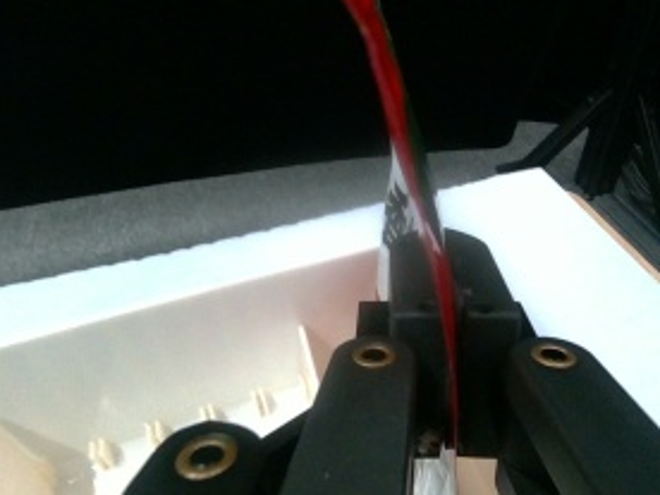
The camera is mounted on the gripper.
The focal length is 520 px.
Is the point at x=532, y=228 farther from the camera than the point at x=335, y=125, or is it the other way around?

The point at x=335, y=125.

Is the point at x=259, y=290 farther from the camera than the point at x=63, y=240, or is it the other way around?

The point at x=63, y=240.

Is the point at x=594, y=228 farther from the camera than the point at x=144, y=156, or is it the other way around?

The point at x=144, y=156.

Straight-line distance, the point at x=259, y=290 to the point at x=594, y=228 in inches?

10.4 in.

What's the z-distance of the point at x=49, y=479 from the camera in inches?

9.7 in.

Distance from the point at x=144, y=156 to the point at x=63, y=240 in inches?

13.6 in.

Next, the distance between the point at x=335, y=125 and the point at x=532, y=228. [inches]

36.0 in.

